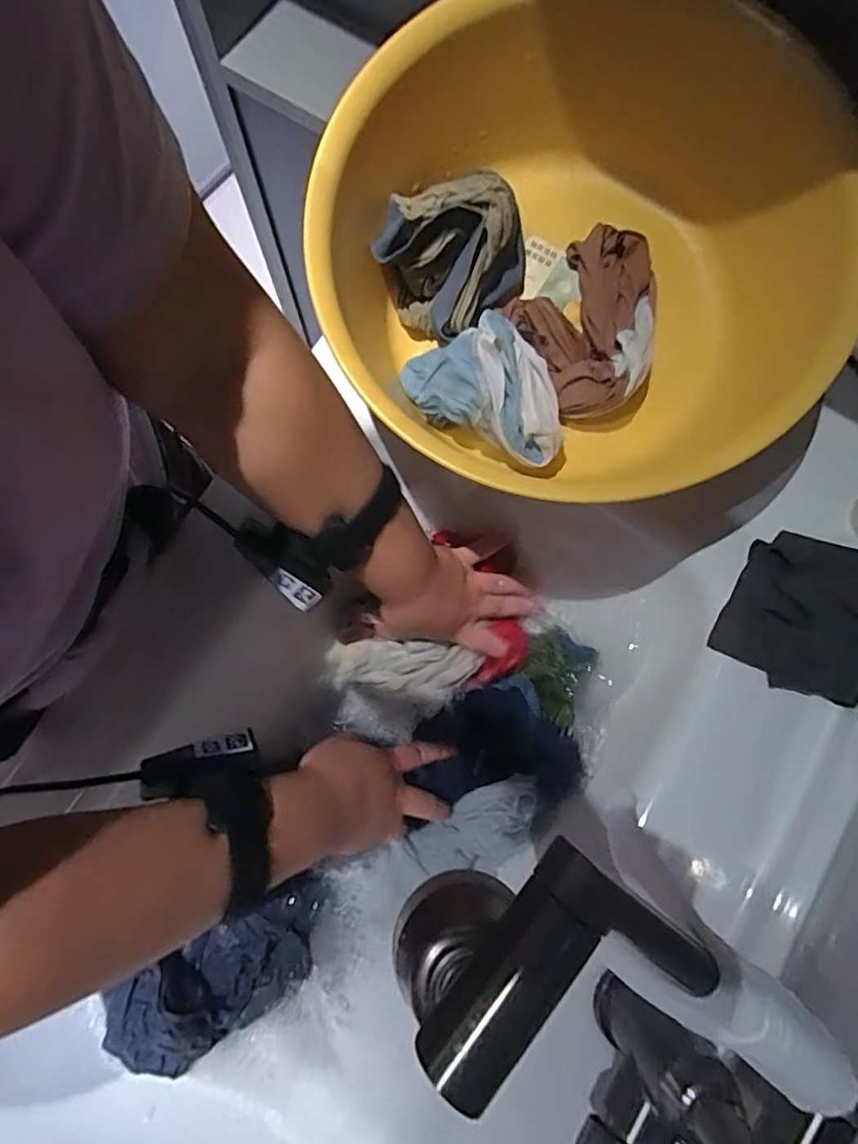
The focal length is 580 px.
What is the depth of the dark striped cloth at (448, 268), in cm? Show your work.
Endpoints: (448, 180), (448, 342)
Actual size ≈ 11.9 cm
Size in the image = 342 - 180 = 162 px
Distance = focal length × actual size / size in the image = 580 × 11.9 / 162 = 42.6 cm
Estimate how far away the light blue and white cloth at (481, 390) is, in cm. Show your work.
Endpoints: (444, 345), (548, 467)
Actual size ≈ 11.2 cm
Size in the image = √((548 - 444)² + (467 - 345)²) = 160 px
Distance = focal length × actual size / size in the image = 580 × 11.2 / 160 = 40.6 cm
